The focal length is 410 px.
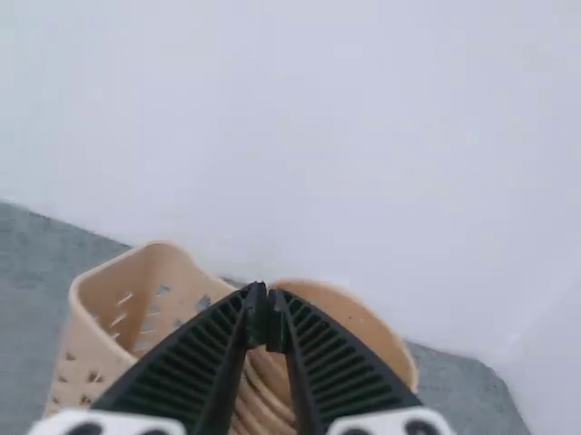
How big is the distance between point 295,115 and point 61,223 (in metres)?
0.28

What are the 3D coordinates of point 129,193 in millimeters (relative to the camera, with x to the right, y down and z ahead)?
(-168, -23, 442)

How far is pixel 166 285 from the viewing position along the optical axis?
246mm

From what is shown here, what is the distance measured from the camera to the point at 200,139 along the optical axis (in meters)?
0.42

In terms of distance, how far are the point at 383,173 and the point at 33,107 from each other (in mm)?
354

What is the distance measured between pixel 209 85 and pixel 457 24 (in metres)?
0.23

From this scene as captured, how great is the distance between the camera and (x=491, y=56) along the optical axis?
0.39 metres

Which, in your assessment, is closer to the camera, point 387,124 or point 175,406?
point 175,406

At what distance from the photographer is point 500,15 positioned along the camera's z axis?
36.6cm

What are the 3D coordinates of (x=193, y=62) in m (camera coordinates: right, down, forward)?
(-0.084, -0.139, 0.376)

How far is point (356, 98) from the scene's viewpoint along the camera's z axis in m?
0.40

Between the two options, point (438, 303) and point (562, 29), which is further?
point (438, 303)

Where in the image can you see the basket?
(119, 309)

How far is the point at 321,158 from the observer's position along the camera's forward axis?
0.43m

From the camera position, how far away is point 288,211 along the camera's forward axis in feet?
1.52

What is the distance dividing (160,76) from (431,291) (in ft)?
1.33

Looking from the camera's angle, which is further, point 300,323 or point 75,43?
point 75,43

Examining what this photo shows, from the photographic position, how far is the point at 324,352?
0.10 m
